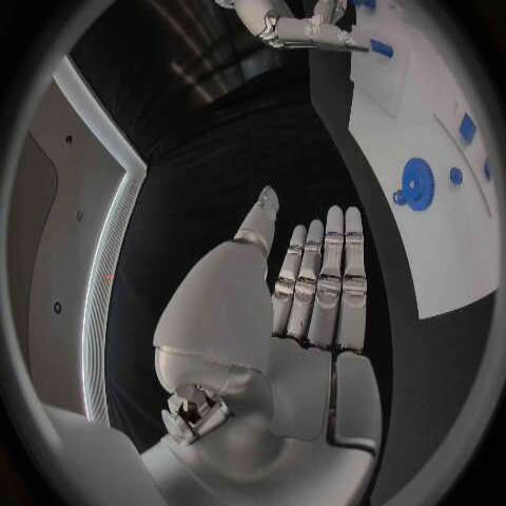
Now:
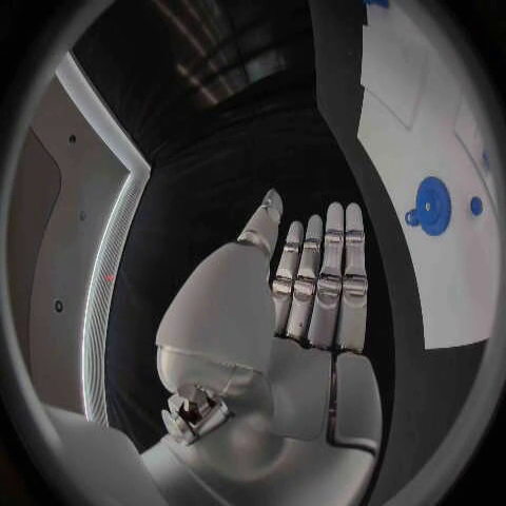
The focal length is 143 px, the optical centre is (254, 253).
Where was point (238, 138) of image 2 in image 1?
[233, 135]
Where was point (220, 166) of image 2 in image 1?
[216, 162]
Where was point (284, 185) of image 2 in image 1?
[279, 181]
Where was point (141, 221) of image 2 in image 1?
[138, 221]
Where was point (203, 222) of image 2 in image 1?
[201, 219]
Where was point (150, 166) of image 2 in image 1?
[146, 164]
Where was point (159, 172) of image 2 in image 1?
[155, 170]
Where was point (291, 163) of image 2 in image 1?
[286, 158]
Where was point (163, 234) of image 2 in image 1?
[161, 232]
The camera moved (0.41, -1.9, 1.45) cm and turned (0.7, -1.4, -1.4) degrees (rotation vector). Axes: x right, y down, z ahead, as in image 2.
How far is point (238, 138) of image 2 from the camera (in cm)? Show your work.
Same point in image 1: (233, 135)
Lens distortion: too large to triangulate
Depth ~ 95.9 cm
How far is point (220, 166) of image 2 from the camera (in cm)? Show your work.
Same point in image 1: (216, 162)
Lens distortion: too large to triangulate
Depth ~ 92.7 cm
